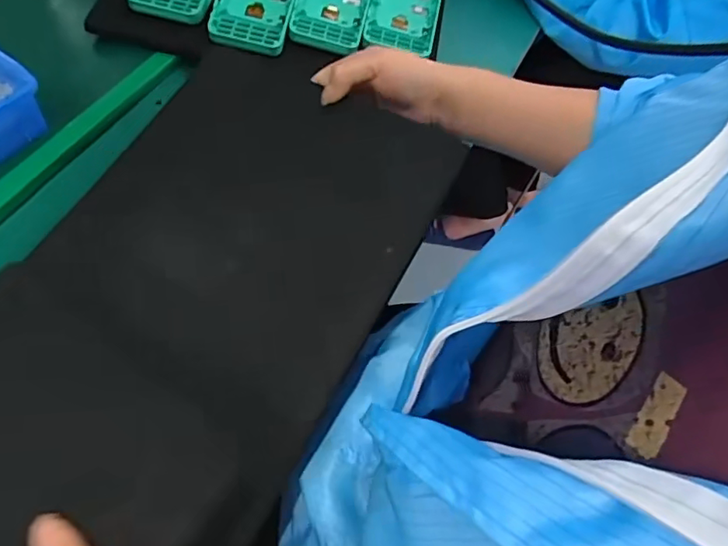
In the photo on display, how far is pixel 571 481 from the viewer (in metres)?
0.19

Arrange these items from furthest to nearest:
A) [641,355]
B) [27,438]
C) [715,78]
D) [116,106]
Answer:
1. [116,106]
2. [27,438]
3. [715,78]
4. [641,355]

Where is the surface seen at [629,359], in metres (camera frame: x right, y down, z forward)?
(0.114, 0.037, 0.244)

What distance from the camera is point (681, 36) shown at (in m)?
0.58

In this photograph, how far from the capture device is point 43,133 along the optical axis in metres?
0.46

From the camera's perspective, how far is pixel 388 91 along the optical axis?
0.44 m

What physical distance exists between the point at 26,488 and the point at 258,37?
0.43 metres

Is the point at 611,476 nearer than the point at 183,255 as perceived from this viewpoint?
Yes

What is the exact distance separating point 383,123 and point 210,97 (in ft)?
0.49

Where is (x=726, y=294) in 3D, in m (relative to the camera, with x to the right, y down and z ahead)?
(0.130, 0.008, 0.203)

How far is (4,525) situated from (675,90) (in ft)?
1.36

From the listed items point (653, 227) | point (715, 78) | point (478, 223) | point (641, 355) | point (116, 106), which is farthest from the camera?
point (478, 223)

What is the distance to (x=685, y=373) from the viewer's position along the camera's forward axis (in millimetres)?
213

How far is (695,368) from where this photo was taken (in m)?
0.21

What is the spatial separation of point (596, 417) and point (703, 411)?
5.4 centimetres

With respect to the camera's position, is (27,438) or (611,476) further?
(27,438)

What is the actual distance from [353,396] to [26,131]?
340 mm

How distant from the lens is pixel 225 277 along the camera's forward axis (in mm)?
378

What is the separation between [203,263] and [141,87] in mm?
231

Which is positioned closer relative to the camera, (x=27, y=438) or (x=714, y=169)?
(x=714, y=169)

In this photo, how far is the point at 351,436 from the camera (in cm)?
40.2

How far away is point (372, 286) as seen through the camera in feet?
1.26

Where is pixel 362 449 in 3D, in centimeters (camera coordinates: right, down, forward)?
(-0.1, 12.2, 39.7)
